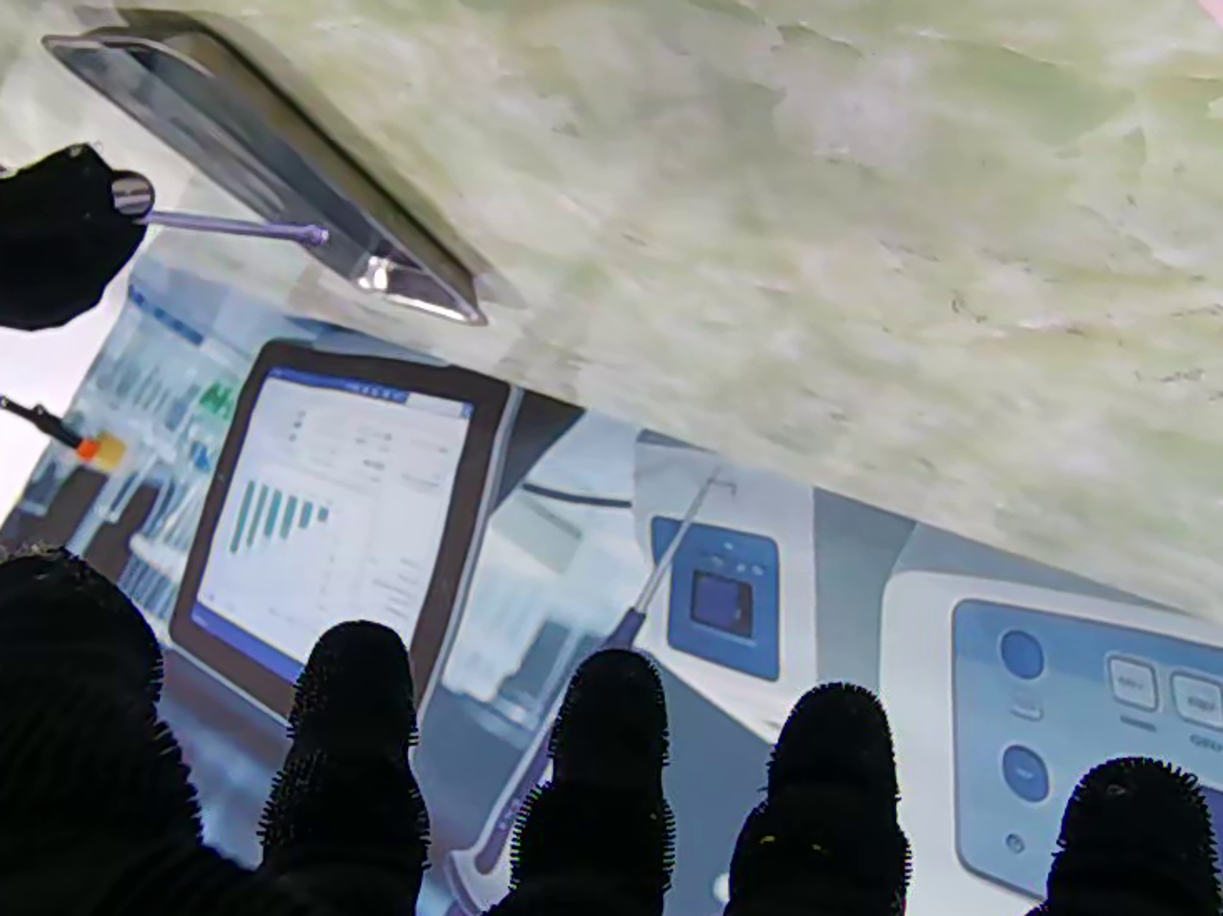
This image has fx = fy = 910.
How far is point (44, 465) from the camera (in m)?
1.162
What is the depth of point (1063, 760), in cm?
51.7
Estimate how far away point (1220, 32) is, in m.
0.149
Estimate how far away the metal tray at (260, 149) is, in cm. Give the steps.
Actual span ≈ 19.4 cm
Opposite edges: (112, 27), (481, 307)
Apparent span = √((481 - 112)² + (307 - 27)²) = 463 px
Depth = focal length × actual span / apparent span = 910 × 19.4 / 463 = 38.1 cm
